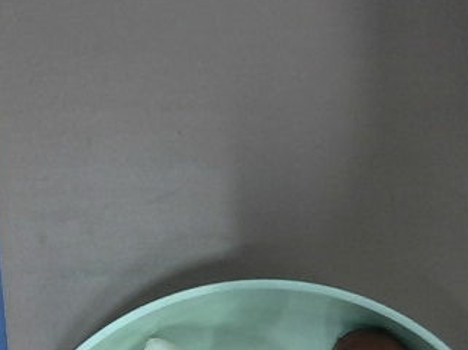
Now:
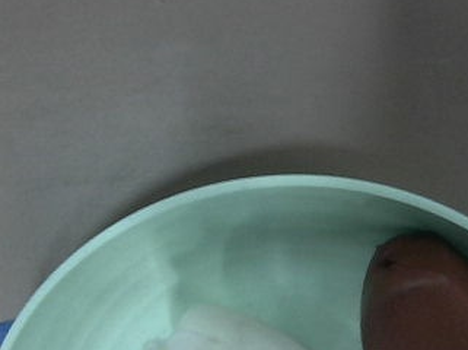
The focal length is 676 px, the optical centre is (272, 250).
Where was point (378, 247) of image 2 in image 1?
[339, 338]
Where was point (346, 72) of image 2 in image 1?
[318, 198]
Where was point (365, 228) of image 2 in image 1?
[329, 321]
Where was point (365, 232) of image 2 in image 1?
[329, 325]
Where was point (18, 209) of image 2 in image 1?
[43, 292]
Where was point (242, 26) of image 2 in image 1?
[239, 159]
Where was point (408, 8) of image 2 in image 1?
[369, 153]
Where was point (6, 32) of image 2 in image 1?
[49, 152]
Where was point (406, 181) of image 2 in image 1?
[362, 286]
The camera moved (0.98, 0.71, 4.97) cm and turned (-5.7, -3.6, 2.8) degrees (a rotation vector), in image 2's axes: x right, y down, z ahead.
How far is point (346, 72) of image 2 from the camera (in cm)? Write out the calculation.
Same point in image 1: (318, 198)
Lens distortion: small
Corrected for the turn = (318, 198) rotated by (5.7, 3.6, -2.8) degrees = (357, 126)
Shift in y = 126 - 72 = 54 px
Pixels from centre = 126 - 250 = -124 px
Depth = (focal length * move down - pixels from centre * move ahead) / shift = (676 * 0.71 - (-124) * 4.97) / 54 = (479.96 - (-616.28)) / 54 = 1096.24 / 54 = 20.3 cm
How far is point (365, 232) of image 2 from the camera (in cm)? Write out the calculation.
Same point in image 1: (329, 325)
Lens distortion: small
Corrected for the turn = (329, 325) rotated by (5.7, 3.6, -2.8) degrees = (374, 254)
Shift in y = 254 - 232 = 22 px
Pixels from centre = 254 - 250 = 4 px
Depth = (focal length * move down - pixels from centre * move ahead) / shift = (676 * 0.71 - 4 * 4.97) / 22 = (479.96 - 19.88) / 22 = 460.08 / 22 = 20.9 cm
